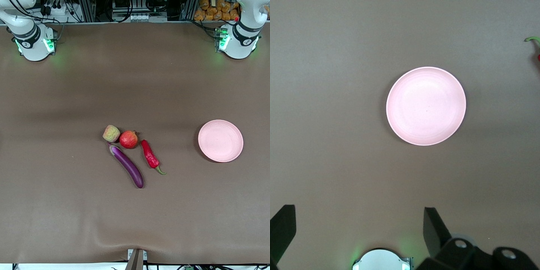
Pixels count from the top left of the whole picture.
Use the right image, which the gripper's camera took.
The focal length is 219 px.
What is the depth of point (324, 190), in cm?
65.7
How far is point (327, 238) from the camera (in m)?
0.704
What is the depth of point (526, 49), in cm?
52.0
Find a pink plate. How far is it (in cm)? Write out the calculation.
Pixel: (426, 106)
Endpoints: (397, 135), (454, 77)
Size in pixels = √((454 - 397)² + (135 - 77)²) = 81 px
Physical size ≈ 19.9 cm
Depth = focal length × physical size / size in pixels = 219 × 19.9 / 81 = 53.8 cm
